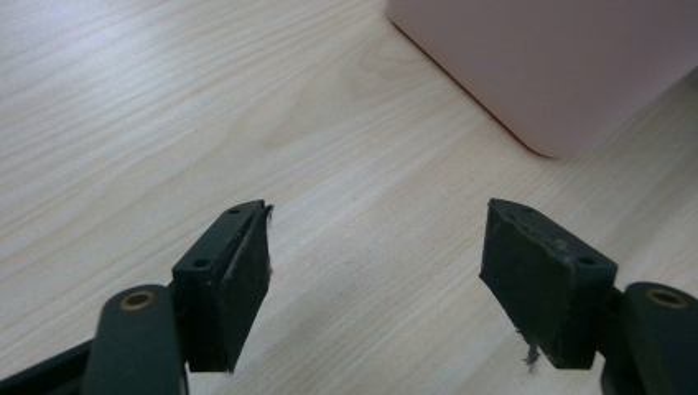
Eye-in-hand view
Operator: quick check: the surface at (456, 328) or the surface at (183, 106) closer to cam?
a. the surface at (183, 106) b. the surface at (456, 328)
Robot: b. the surface at (456, 328)
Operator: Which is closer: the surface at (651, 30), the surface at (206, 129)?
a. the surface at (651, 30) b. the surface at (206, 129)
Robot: a. the surface at (651, 30)
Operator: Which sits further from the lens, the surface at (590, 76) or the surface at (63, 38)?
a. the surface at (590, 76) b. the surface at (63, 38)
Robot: b. the surface at (63, 38)
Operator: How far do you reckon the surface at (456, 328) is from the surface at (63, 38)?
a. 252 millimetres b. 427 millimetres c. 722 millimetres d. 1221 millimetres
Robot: a. 252 millimetres
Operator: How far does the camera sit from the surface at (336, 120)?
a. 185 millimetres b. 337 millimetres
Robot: a. 185 millimetres
